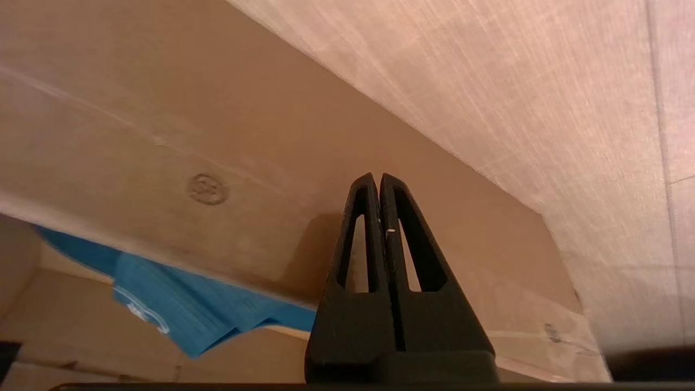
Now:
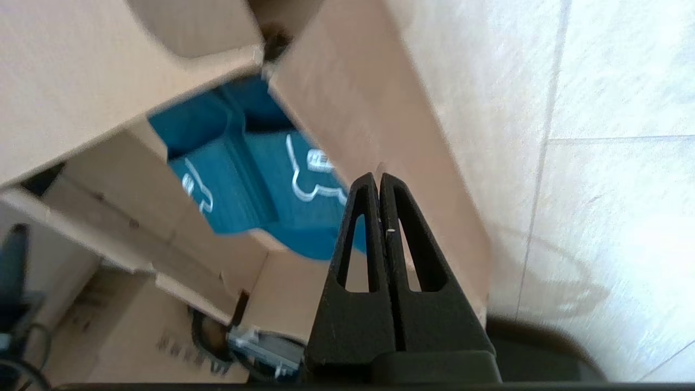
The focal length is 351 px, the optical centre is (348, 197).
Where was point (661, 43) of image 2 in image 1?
out of view
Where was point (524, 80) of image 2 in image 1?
[625, 139]
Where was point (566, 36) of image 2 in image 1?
[664, 87]
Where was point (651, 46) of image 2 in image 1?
out of view
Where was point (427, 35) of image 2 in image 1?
[507, 140]
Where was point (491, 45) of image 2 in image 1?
[579, 124]
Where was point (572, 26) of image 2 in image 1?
[669, 78]
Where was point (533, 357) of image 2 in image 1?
out of view
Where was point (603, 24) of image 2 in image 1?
out of view
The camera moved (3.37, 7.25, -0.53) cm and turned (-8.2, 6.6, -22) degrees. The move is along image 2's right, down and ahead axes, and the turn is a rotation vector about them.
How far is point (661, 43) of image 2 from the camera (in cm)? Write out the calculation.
Match in image 1: out of view, so can't triangulate
Estimated depth ≈ 19.5 cm
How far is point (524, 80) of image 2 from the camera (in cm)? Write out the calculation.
Match in image 1: (625, 139)
Lens distortion: small
Corrected for the turn = (625, 139) rotated by (8.2, -6.6, 22) degrees = (578, 189)
Disparity in y = 189 - 80 = 109 px
Pixels from centre = 189 - 197 = -8 px
Depth = (focal length · move down - pixels from centre · move ahead) / disparity = (351 · 7.25 - (-8) · (-0.53)) / 109 = (2544.75 - 4.24) / 109 = 2540.51 / 109 = 23.3 cm
